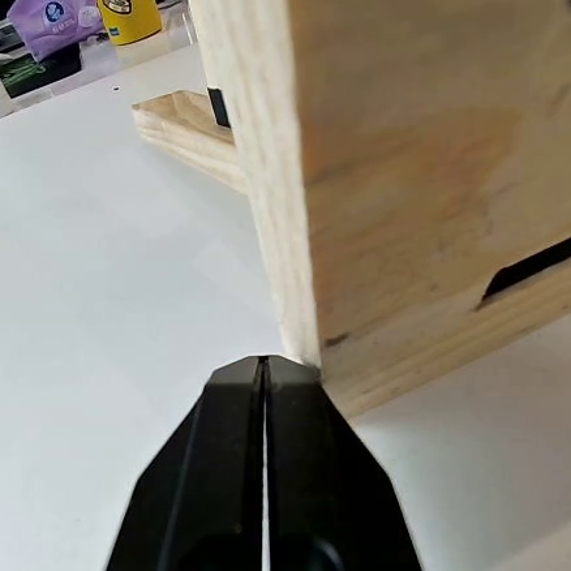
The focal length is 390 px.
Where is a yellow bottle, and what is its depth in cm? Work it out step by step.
Location: (138, 25)
Edges: (103, 22), (161, 22)
Apparent size = 161 - 103 = 58 px
Physical size ~ 6.9 cm
Depth = focal length * physical size / apparent size = 390 * 6.9 / 58 = 46.4 cm
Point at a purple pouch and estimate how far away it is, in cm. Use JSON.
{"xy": [48, 25], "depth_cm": 52.2}
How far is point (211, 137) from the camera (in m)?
0.207
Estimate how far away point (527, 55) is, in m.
0.059
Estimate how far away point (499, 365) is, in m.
0.112
